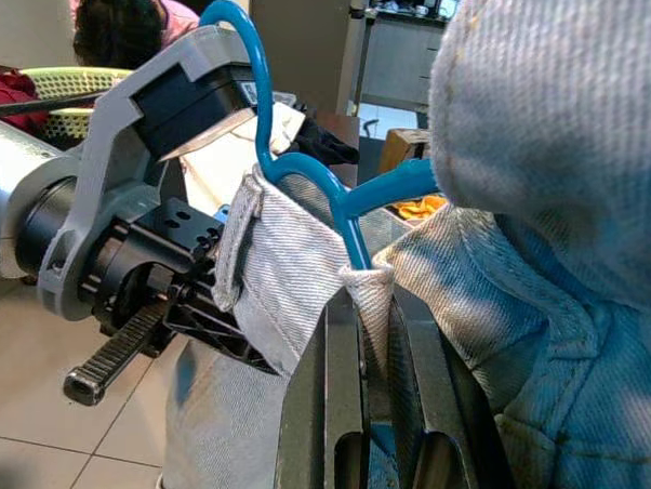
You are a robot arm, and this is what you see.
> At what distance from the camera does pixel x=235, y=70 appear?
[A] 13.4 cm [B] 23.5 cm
A
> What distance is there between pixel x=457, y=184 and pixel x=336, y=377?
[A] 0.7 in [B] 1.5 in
B
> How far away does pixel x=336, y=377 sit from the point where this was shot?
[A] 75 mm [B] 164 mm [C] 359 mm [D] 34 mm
A
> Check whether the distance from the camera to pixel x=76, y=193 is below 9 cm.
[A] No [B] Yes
A
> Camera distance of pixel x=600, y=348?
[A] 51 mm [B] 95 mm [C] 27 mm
B
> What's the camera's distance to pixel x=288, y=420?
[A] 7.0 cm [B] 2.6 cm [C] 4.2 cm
A
